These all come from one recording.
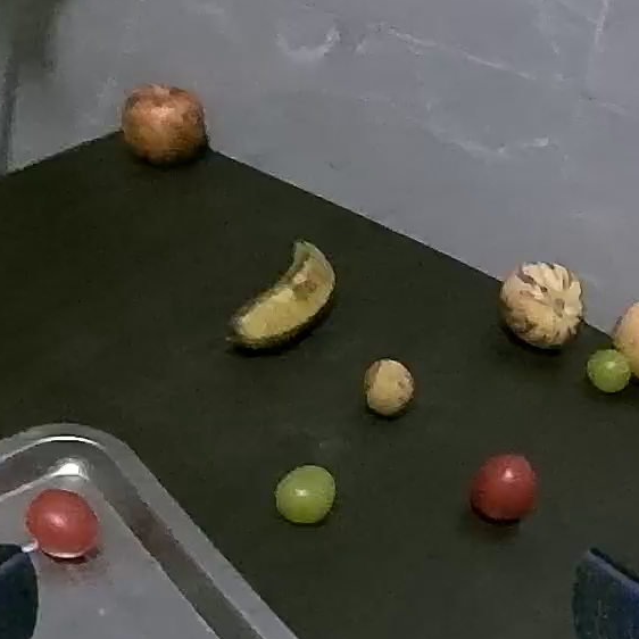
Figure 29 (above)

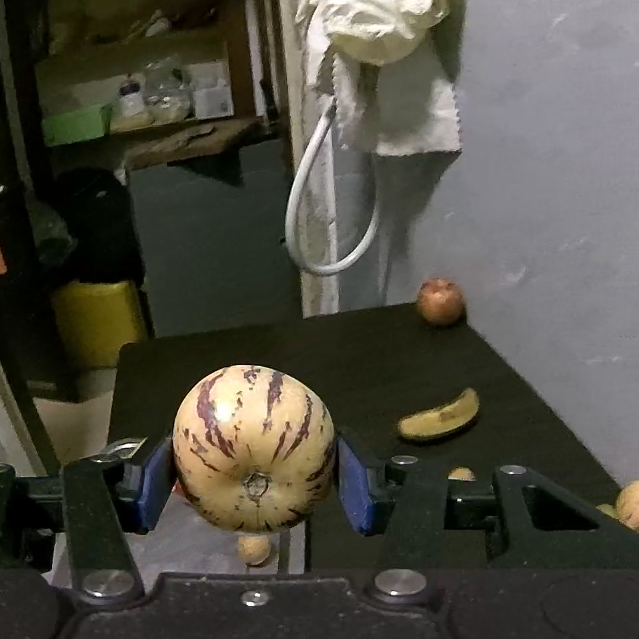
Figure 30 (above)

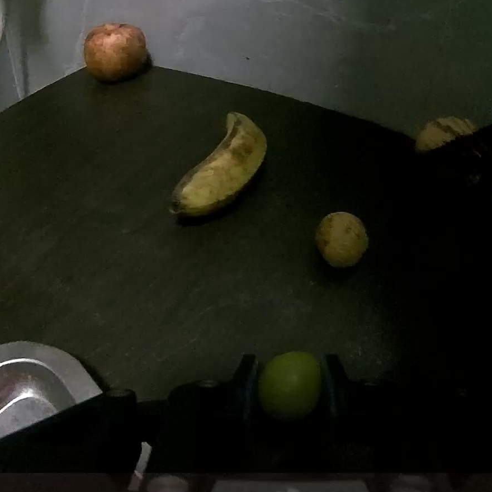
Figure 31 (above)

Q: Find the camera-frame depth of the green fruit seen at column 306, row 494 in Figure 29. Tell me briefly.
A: It's 37.7 centimeters away.
